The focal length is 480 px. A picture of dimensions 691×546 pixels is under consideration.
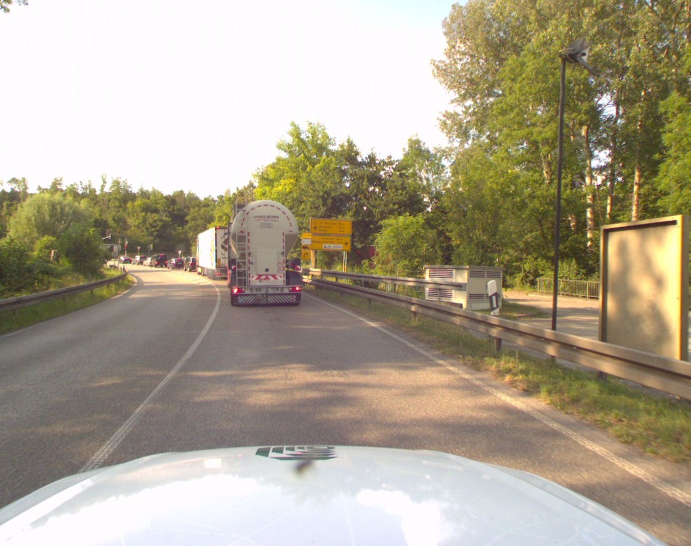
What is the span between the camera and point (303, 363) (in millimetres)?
7447

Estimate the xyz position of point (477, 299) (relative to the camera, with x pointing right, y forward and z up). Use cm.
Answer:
(528, 2078, -107)

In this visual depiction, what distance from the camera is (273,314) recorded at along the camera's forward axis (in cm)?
1432

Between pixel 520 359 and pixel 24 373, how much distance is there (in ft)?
24.1

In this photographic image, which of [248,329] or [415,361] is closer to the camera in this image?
[415,361]

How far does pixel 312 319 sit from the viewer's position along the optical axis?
13.3m

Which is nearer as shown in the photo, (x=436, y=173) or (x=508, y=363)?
(x=508, y=363)

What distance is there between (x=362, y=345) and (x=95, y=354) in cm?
483

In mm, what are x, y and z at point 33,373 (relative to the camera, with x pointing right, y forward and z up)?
(-4564, 6611, -1443)

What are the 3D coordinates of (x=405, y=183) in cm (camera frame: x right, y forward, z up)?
(460, 3988, 713)

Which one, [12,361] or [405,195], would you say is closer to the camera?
[12,361]

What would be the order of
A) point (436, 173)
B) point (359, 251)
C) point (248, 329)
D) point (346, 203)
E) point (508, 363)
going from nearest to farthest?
point (508, 363)
point (248, 329)
point (346, 203)
point (359, 251)
point (436, 173)

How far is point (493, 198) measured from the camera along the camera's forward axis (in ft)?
72.3

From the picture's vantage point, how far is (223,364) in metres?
7.29

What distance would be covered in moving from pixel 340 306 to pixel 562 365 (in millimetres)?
9404

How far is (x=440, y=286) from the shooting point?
62.8 feet

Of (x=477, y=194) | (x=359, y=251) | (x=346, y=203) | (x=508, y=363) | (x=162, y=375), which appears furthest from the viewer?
(x=359, y=251)

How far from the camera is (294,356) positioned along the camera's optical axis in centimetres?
800

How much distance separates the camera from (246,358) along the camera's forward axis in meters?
7.76

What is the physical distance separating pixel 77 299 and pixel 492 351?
645 inches

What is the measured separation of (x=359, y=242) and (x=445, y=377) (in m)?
31.1

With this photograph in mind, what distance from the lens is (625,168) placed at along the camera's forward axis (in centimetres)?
4326

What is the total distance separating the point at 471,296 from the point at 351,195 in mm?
19653
